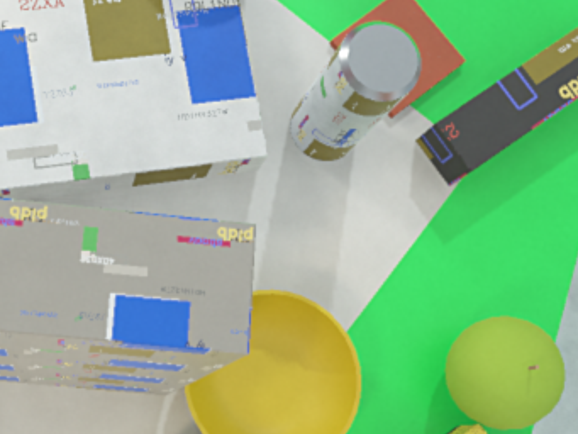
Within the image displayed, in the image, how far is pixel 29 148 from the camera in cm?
64.4

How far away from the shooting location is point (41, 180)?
2.103 feet

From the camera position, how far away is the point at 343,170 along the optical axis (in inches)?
29.00

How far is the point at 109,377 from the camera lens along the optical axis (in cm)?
54.3

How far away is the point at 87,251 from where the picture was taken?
382 millimetres

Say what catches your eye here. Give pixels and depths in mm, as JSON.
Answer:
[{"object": "bowl", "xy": [282, 387], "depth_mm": 681}, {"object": "can", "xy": [355, 90], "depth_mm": 610}]
